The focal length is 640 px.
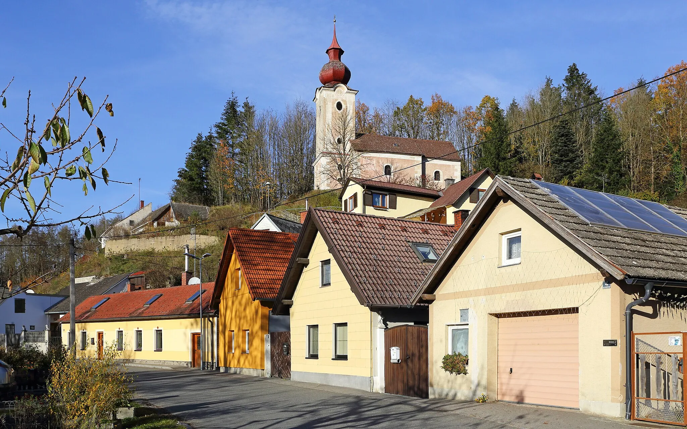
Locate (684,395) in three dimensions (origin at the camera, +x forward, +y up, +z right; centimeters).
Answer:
(1129, -319, 599)

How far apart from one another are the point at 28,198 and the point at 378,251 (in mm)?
17757

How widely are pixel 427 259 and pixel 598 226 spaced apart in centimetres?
824

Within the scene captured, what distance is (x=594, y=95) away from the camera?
241 ft

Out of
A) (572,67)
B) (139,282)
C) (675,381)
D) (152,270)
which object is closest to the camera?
(675,381)

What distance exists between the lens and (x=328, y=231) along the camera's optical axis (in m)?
21.8

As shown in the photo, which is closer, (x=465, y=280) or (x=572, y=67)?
(x=465, y=280)

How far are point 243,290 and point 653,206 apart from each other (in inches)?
709

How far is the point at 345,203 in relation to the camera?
50906 millimetres

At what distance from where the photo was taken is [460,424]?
12609mm

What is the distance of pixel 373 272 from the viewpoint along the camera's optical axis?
20.5 metres

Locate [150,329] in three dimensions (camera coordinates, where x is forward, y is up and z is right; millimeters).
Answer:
(39531, -7110, -11857)

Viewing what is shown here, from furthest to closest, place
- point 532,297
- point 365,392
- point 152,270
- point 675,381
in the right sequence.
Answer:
point 152,270, point 365,392, point 532,297, point 675,381

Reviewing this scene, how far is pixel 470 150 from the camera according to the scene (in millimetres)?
79062

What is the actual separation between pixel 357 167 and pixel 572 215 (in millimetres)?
59026

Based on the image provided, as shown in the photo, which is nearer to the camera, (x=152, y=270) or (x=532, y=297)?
(x=532, y=297)

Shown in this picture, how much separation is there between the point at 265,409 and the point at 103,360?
4.65 meters

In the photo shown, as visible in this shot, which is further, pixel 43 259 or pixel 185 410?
pixel 43 259

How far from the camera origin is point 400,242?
74.2 feet

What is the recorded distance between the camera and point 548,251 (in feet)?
46.8

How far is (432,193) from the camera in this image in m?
52.2

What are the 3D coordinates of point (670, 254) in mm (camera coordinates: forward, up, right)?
(13836, -870, 7032)

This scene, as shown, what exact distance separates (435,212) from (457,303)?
97.5ft
